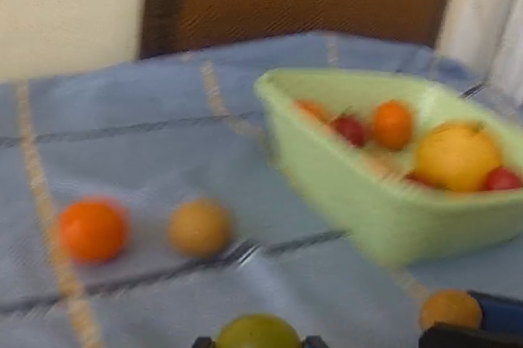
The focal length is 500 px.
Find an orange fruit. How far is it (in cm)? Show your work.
Position in the image: (92, 228)
Endpoints: (92, 198), (92, 262)
Apparent size = 262 − 198 = 64 px
True size ≈ 2.8 cm
Depth = focal length × true size / apparent size = 500 × 2.8 / 64 = 21.9 cm
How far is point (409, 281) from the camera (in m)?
0.24
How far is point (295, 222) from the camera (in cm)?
27.2
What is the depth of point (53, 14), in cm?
36.2
